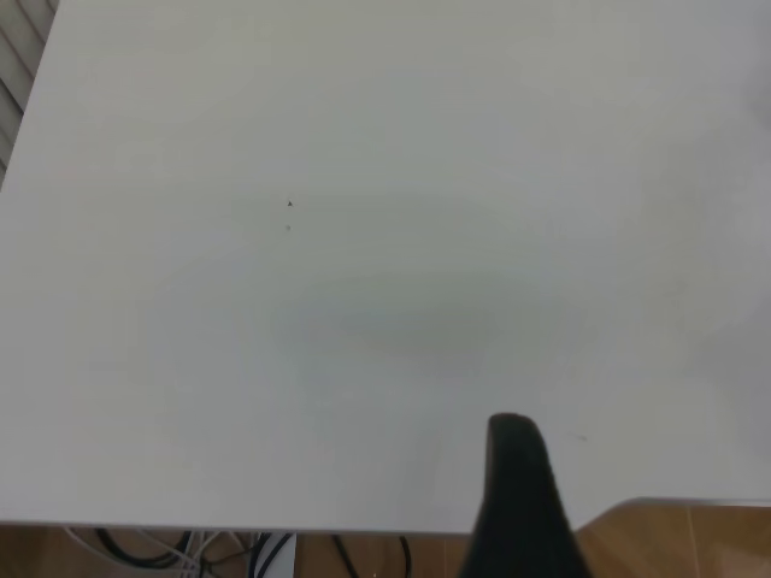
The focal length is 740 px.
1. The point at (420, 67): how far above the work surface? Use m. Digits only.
0.00
